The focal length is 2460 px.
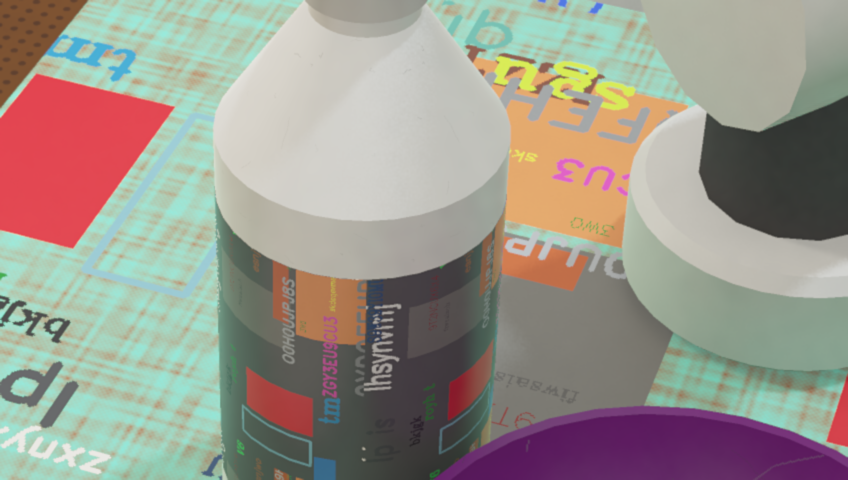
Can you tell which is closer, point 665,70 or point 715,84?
point 715,84

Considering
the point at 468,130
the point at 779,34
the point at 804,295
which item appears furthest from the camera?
the point at 804,295

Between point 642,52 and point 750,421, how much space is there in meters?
0.223

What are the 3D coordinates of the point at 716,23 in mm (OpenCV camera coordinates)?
(76, -57, 643)

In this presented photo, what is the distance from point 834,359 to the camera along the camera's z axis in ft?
2.250

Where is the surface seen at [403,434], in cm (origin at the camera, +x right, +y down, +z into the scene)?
(-0.5, 4.7, 59.3)

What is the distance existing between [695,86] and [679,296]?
64 millimetres

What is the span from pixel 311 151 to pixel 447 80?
1.38 inches

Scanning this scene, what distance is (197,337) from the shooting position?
69.5 centimetres

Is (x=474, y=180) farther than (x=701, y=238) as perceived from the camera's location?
No

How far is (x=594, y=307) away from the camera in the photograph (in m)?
0.711

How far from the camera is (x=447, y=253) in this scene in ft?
1.845

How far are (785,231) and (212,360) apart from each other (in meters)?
0.164

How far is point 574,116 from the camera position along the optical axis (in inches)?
30.79

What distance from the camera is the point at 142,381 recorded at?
68.1 cm

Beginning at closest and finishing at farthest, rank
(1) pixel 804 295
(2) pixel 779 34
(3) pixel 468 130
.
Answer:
1. (3) pixel 468 130
2. (2) pixel 779 34
3. (1) pixel 804 295

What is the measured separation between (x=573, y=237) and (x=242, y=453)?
0.527 ft

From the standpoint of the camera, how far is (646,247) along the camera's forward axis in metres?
0.695

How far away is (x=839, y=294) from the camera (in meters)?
0.671

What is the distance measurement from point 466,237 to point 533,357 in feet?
0.445

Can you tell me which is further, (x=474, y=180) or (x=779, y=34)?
(x=779, y=34)

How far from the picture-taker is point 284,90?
1.808 ft

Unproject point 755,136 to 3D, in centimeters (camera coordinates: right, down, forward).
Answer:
(9.0, -2.8, 66.7)
